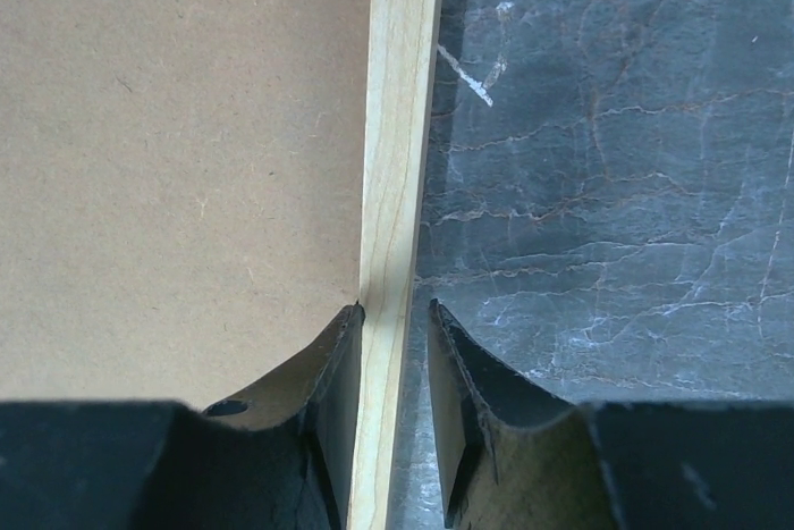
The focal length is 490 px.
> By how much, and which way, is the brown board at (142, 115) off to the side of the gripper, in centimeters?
left: 7.5 cm
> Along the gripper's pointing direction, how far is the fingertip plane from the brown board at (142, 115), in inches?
1.7 in
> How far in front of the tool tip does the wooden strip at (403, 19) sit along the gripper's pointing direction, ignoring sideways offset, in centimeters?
3.9 cm
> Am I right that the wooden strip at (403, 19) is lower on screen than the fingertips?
no
